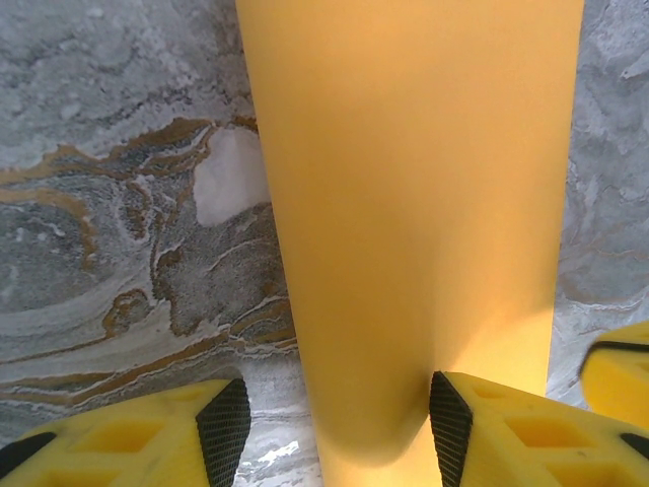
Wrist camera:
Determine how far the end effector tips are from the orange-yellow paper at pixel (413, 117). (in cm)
Roughly 6.4 cm

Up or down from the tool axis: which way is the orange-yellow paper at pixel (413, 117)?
Up

